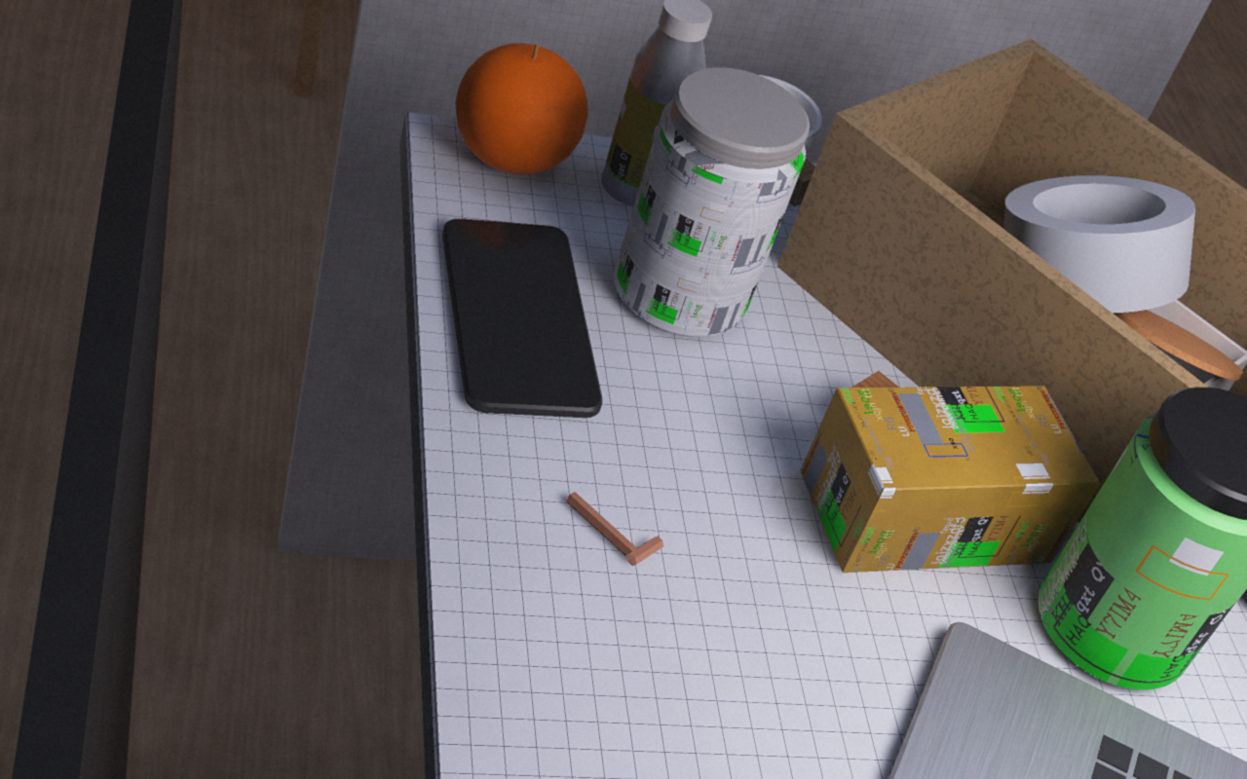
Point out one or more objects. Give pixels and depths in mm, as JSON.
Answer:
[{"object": "bottle", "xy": [654, 92], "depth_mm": 1059}, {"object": "box", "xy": [946, 477], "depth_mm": 900}]

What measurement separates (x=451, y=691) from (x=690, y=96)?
1.170ft

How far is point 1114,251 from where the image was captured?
0.987m

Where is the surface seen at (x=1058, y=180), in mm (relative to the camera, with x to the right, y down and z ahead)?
(268, -129, 1074)

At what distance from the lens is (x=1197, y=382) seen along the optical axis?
92.0 cm

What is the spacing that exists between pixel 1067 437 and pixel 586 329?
0.276 meters

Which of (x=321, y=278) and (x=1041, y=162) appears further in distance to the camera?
(x=321, y=278)

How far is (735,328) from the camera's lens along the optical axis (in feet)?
3.453

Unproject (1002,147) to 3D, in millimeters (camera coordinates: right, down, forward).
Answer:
(257, -164, 1182)

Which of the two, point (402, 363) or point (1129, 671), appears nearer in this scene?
point (1129, 671)

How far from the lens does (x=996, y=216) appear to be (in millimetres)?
1200

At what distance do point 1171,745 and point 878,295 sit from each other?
1.042 ft

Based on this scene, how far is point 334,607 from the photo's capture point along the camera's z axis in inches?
73.24

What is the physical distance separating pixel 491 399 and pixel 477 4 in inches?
23.32

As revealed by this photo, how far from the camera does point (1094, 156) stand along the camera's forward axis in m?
1.132

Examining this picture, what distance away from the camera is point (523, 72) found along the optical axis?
1.062m

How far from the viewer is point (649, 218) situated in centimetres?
99.4

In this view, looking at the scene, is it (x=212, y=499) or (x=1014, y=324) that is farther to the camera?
(x=212, y=499)
